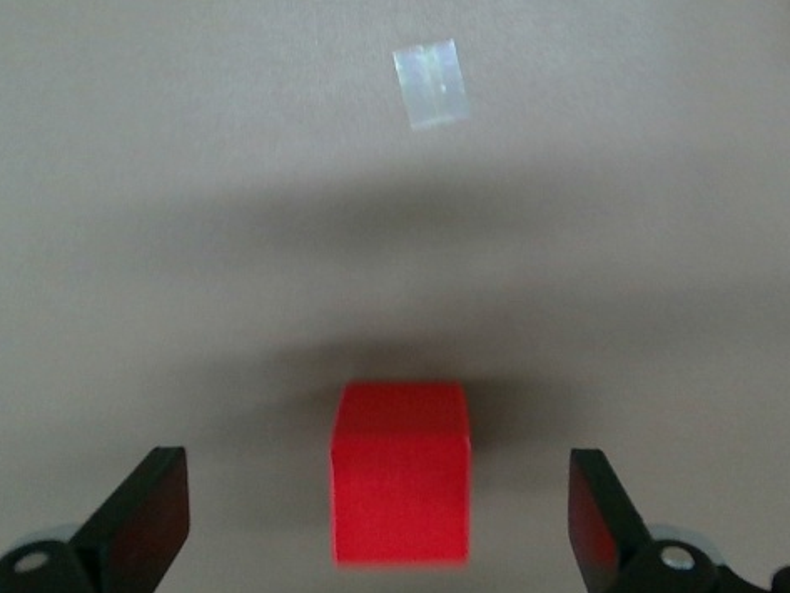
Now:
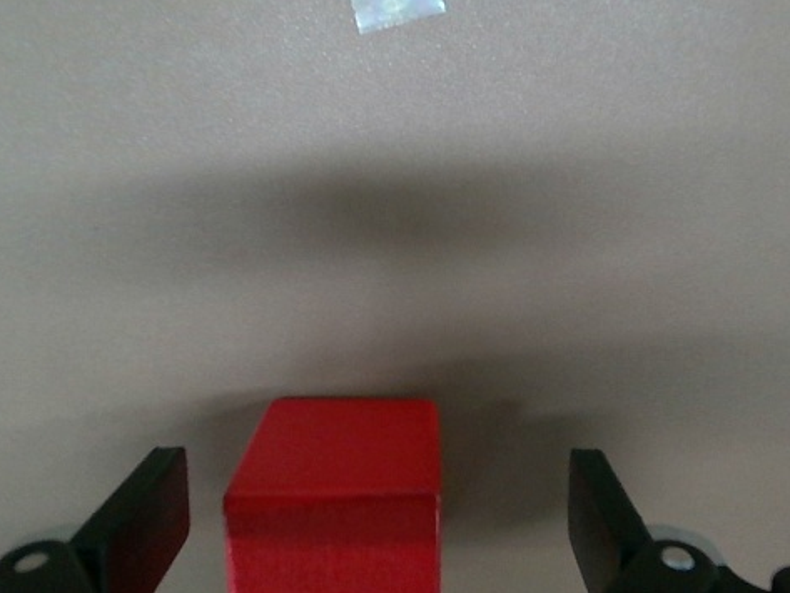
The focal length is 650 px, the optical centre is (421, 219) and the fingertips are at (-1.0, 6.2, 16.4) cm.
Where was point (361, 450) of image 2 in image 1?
[414, 420]
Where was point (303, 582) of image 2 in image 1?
[380, 512]
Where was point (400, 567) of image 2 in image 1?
[443, 496]
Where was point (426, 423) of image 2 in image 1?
[457, 400]
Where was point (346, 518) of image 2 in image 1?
[408, 464]
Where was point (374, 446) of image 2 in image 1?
[423, 418]
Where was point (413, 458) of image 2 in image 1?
[450, 421]
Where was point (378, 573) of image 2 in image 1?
[429, 502]
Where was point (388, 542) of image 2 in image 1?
[435, 482]
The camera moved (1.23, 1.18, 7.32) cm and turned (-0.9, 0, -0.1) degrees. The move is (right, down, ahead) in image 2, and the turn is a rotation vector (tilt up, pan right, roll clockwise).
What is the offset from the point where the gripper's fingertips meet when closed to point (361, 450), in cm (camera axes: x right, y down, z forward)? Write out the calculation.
In image 1: (414, 420)
Lens distortion: small
Corrected for the turn = (414, 420) rotated by (0.9, 0, 0.1) degrees = (414, 409)
Parallax in x = 414 - 361 = 53 px
Pixels from centre = 414 - 421 = -7 px
Depth = (focal length · move right - pixels from centre · move ahead) / parallax = (650 · 1.23 - (-7) · 7.32) / 53 = (799.5 - (-51.24)) / 53 = 850.74 / 53 = 16.1 cm
Right of the camera = (x - centre x) · depth / focal length = (361 - 421) · 16.1 / 650 = -1.5 cm
Down from the camera = (y - centre y) · depth / focal length = (450 - 219) · 16.1 / 650 = 5.7 cm
Offset = (right, down, depth) - fingertips = (-1.5, 5.7, 16.1) - (-1.0, 6.2, 16.4) = (-0.5, -0.5, -0.3) cm
Is that point where the fingertips would close? yes
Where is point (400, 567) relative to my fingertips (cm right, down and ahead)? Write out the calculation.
In image 1: (443, 496)
Lens distortion: small
Corrected for the turn = (443, 496) rotated by (0.9, 0, 0.1) degrees = (442, 484)
Parallax in y = 484 - 567 = -83 px
Pixels from centre = 484 - 219 = 265 px
Depth = (focal length · move down - pixels from centre · move ahead) / parallax = (650 · 1.18 - 265 · 7.32) / (-83) = (767 - 1939.8) / (-83) = -1172.8 / (-83) = 14.1 cm
Right of the camera = (x - centre x) · depth / focal length = (400 - 421) · 14.1 / 650 = -0.5 cm
Down from the camera = (y - centre y) · depth / focal length = (567 - 219) · 14.1 / 650 = 7.5 cm
Offset = (right, down, depth) - fingertips = (-0.5, 7.5, 14.1) - (-1.0, 6.2, 16.4) = (0.5, 1.3, -2.3) cm
Is that point where the fingertips would close? maybe
